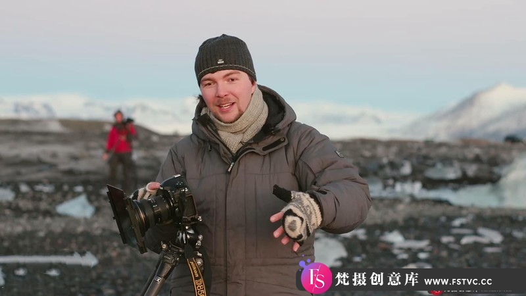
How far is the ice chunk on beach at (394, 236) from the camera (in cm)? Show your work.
Opposite edges: (381, 239), (402, 235)
Actual span ≈ 31.9 cm
Apparent span = √((402 − 381)² + (239 − 235)²) = 21 px
Focal length ≈ 690 px
Depth = focal length × actual span ÷ apparent span = 690 × 31.9 ÷ 21 = 1048.1 cm
